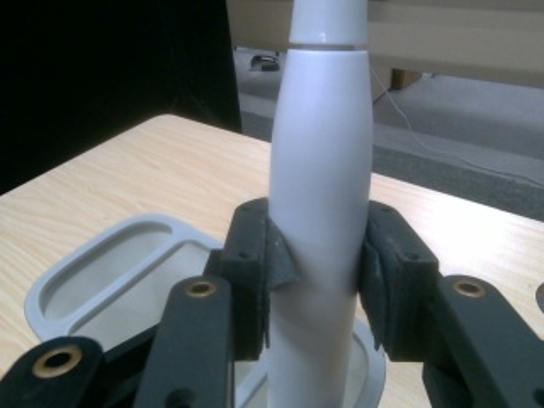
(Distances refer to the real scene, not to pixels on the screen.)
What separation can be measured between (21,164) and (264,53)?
2.274 meters

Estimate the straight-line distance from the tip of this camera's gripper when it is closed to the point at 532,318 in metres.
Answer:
0.230

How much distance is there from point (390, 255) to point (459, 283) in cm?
1.4

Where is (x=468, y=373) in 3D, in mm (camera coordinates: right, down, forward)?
(30, 25, 55)

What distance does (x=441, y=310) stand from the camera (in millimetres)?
67

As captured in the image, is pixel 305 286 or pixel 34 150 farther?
pixel 34 150

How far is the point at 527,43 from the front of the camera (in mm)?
1277

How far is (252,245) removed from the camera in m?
0.078

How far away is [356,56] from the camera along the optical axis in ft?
0.257

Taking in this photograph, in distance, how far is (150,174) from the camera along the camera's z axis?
1.439ft

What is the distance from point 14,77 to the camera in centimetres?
83.8

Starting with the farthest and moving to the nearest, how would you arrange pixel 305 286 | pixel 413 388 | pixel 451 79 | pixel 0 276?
pixel 451 79 → pixel 0 276 → pixel 413 388 → pixel 305 286

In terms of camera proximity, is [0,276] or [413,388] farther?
[0,276]

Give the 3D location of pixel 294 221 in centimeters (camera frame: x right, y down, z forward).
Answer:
(0.5, 0.4, 8.6)

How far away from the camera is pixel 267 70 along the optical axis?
258.9 centimetres

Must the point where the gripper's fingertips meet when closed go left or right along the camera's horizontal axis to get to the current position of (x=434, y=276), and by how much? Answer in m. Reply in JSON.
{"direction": "right", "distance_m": 0.021}

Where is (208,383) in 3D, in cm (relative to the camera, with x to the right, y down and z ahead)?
(-0.8, 2.4, 4.9)

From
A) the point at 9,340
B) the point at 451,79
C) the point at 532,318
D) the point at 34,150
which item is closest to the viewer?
the point at 532,318

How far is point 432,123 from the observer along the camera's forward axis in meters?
1.937

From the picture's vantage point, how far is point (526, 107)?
1.965 metres

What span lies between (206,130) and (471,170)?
1457 millimetres

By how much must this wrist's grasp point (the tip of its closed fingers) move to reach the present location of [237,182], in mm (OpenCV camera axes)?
(-49, -30, 300)

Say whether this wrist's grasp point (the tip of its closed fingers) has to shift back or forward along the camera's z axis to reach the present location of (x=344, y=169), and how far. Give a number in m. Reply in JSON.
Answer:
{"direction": "back", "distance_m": 0.031}

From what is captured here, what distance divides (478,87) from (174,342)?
2596 mm

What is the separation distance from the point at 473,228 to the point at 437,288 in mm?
291

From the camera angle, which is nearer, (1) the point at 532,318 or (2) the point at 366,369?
(2) the point at 366,369

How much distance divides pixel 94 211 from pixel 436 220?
34.2 cm
